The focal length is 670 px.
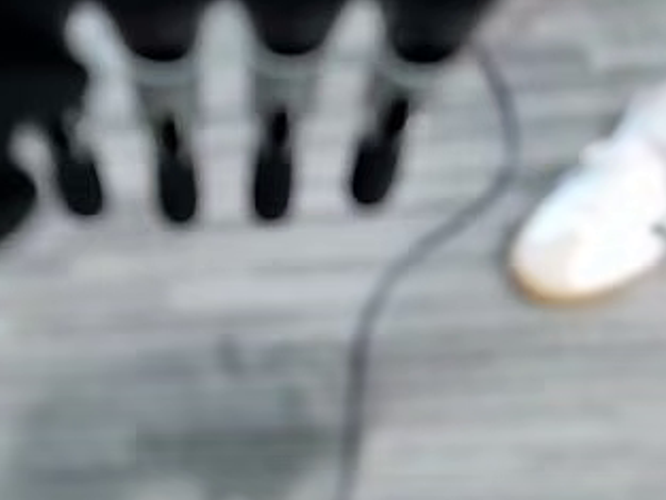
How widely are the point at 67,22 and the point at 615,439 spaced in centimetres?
59.5

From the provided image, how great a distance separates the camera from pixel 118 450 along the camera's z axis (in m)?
0.55

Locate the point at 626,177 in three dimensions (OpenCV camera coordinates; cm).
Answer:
(23.4, -5.5, 59.7)

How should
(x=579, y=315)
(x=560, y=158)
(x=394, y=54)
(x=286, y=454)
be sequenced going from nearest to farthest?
(x=394, y=54), (x=286, y=454), (x=579, y=315), (x=560, y=158)

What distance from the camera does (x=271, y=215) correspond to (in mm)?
179

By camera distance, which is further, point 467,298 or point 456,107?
point 456,107

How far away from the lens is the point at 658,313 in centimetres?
63.2

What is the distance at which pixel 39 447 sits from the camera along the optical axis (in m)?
0.55

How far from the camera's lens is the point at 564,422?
583 millimetres

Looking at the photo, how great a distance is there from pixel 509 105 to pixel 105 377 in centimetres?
48.3

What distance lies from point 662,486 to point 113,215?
1.776ft

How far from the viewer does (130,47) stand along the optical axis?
0.407ft

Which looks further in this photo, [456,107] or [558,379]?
[456,107]

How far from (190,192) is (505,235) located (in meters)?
0.53

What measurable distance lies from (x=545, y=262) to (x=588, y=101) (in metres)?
0.22

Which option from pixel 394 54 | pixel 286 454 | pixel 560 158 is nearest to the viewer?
pixel 394 54

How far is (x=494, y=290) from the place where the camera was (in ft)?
2.09

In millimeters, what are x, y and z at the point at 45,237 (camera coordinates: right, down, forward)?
(-286, -14, 646)

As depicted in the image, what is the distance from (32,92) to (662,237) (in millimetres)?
619

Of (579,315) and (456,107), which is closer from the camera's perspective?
(579,315)

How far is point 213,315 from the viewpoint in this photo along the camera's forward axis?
61.2cm

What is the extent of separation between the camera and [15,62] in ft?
0.25

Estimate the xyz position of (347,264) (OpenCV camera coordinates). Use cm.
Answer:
(1.3, 1.5, 64.3)
